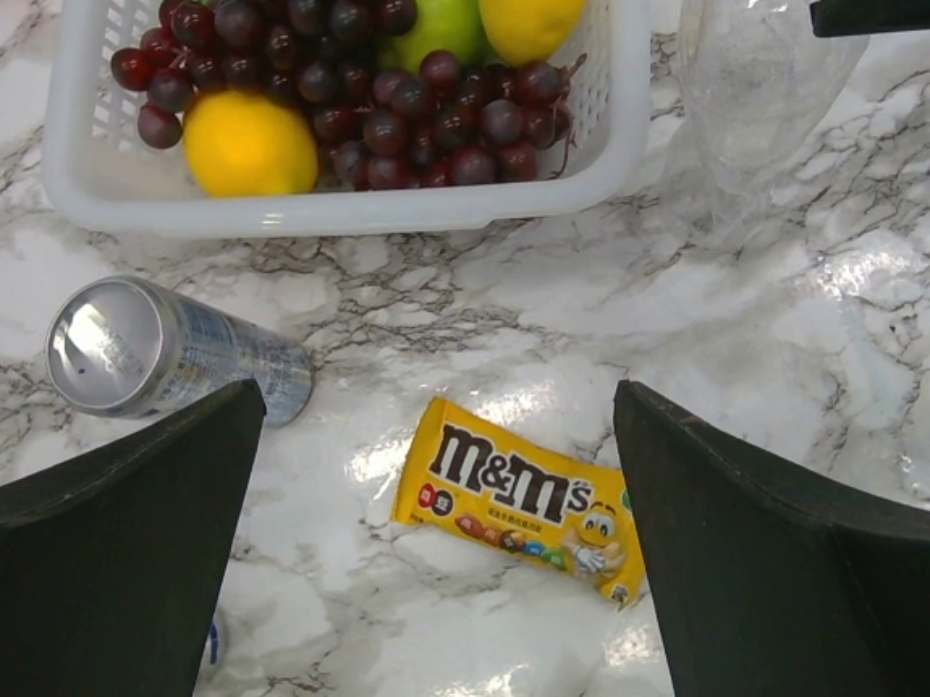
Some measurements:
For the silver can at <131, 350> and the yellow candy packet at <507, 494>, the object farther from the fingertips of the gripper is the yellow candy packet.
Pushing the bottle at <760, 81> to the yellow candy packet at <507, 494> moves it, in depth from the camera, farther
To avoid the bottle at <760, 81>, the gripper should sidestep left.
For the bottle at <760, 81> versus the silver can at <131, 350> in the camera frame, the vertical direction is up.
